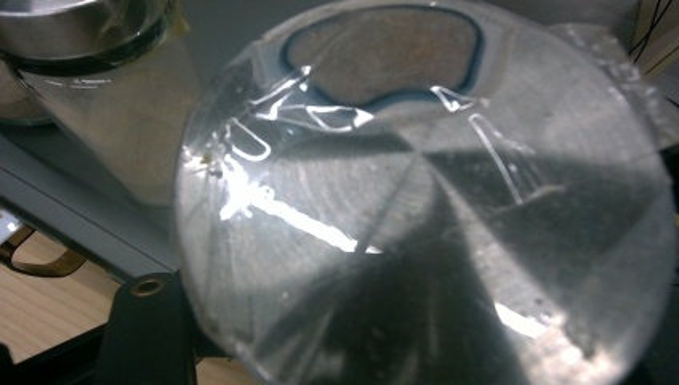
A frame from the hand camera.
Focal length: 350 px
[INFO] the point at (172, 79) observed depth: 15.6 cm.
[INFO] the point at (391, 72) camera distance: 16.8 cm.
[INFO] the point at (173, 95)-to-point at (23, 119) depth gap: 4.3 cm.
[INFO] the point at (18, 308) depth estimate: 25.8 cm.
[INFO] the point at (130, 53) depth (from camera): 13.5 cm.
[INFO] measured depth of the point at (80, 127): 15.2 cm.
[INFO] measured distance the point at (23, 119) to the point at (130, 53): 12.6 cm.
